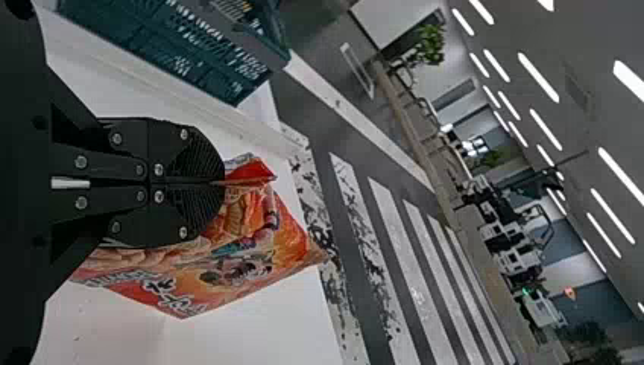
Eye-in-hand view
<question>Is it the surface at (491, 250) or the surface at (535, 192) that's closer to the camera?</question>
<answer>It looks like the surface at (535, 192) is nearer.</answer>
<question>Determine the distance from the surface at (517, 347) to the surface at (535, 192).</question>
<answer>It's about 2.64 metres.</answer>
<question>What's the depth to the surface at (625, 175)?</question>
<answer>Roughly 4.94 metres.</answer>
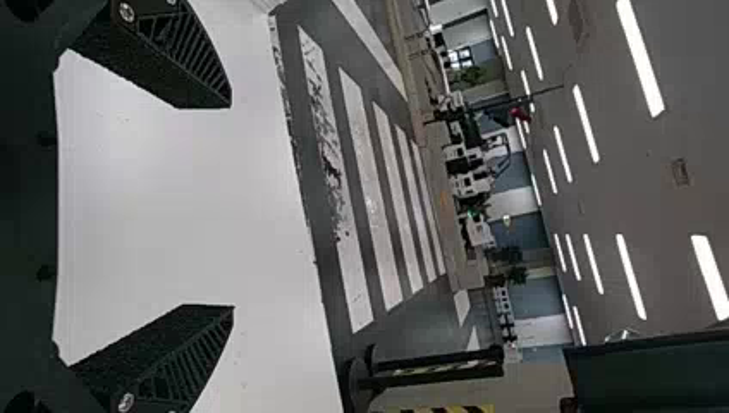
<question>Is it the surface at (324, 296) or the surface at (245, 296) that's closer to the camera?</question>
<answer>It looks like the surface at (245, 296) is nearer.</answer>
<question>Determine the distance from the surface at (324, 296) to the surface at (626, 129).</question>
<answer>It's about 4.22 metres.</answer>
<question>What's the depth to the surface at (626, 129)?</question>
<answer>Roughly 4.40 metres.</answer>
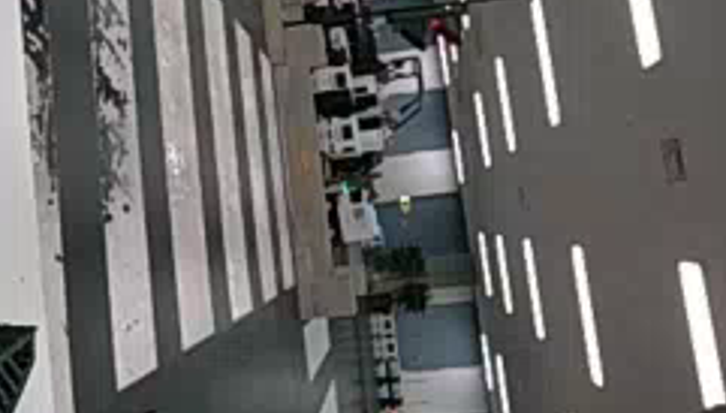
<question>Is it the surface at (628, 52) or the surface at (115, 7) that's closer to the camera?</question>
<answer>It looks like the surface at (115, 7) is nearer.</answer>
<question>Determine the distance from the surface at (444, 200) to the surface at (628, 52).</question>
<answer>It's about 10.00 metres.</answer>
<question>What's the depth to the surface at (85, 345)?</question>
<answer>Roughly 2.15 metres.</answer>
